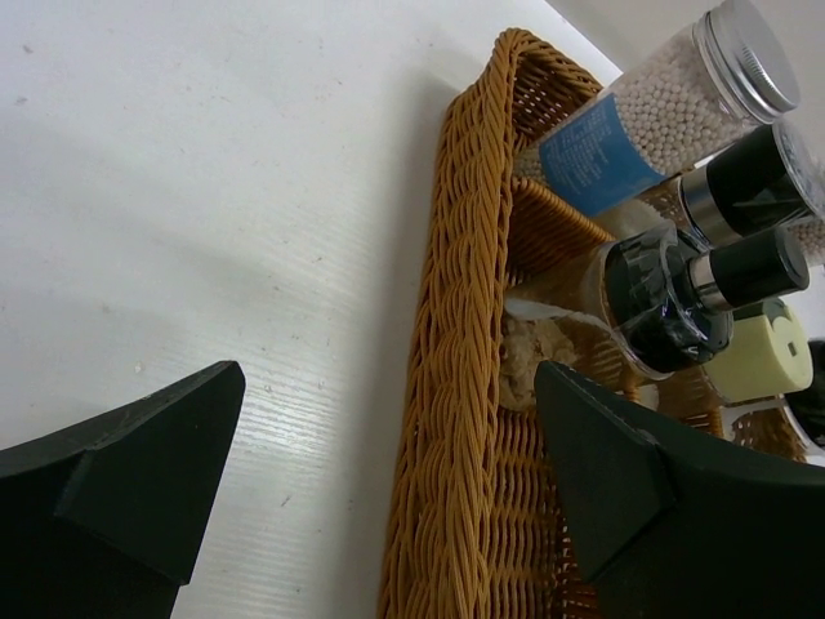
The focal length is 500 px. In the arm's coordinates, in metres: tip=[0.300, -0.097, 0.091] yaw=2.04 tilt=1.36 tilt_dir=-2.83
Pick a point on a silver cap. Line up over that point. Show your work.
Silver cap: at (749, 58)
Where the gripper would land: (282, 421)
Gap right in the picture ≈ 0.122 m
Gap up in the picture ≈ 0.135 m
Picture right, in the arm's axes = (cos(yaw), sin(yaw)) = (cos(2.04), sin(2.04)) = (-0.452, 0.892)
Picture up, in the arm's axes = (-sin(yaw), cos(yaw)) = (-0.892, -0.452)
Move = gap right × picture right + gap up × picture up = 0.122 × (-0.452, 0.892) + 0.135 × (-0.892, -0.452) = (-0.176, 0.048) m
Goal = tip + move = (0.300, -0.097) + (-0.176, 0.048) = (0.124, -0.049) m
Distance to move = √((-0.176)² + 0.048²) = 0.182 m
Lined up before moving (within 0.02 m)? 0.182 ≥ 0.02, so no
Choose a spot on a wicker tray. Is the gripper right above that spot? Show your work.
Wicker tray: at (477, 540)
Where the gripper would land: (282, 421)
Gap right in the picture ≈ 0.050 m
Gap up in the picture ≈ -0.045 m
Picture right, in the arm's axes = (cos(yaw), sin(yaw)) = (cos(2.04), sin(2.04)) = (-0.452, 0.892)
Picture up, in the arm's axes = (-sin(yaw), cos(yaw)) = (-0.892, -0.452)
Move = gap right × picture right + gap up × picture up = 0.050 × (-0.452, 0.892) + (-0.045) × (-0.892, -0.452) = (0.018, 0.065) m
Goal = tip + move = (0.300, -0.097) + (0.018, 0.065) = (0.318, -0.032) m
Distance to move = √(0.018² + 0.065²) = 0.067 m
Lined up (within 0.02 m)? 0.067 ≥ 0.02, so no
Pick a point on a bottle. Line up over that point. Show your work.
Bottle: at (642, 303)
Where the gripper would land: (282, 421)
Gap right in the picture ≈ 0.095 m
Gap up in the picture ≈ 0.036 m
Picture right, in the arm's axes = (cos(yaw), sin(yaw)) = (cos(2.04), sin(2.04)) = (-0.452, 0.892)
Picture up, in the arm's axes = (-sin(yaw), cos(yaw)) = (-0.892, -0.452)
Move = gap right × picture right + gap up × picture up = 0.095 × (-0.452, 0.892) + 0.036 × (-0.892, -0.452) = (-0.075, 0.068) m
Goal = tip + move = (0.300, -0.097) + (-0.075, 0.068) = (0.225, -0.029) m
Distance to move = √((-0.075)² + 0.068²) = 0.101 m
Lined up before moving (within 0.02 m)? 0.101 ≥ 0.02, so no
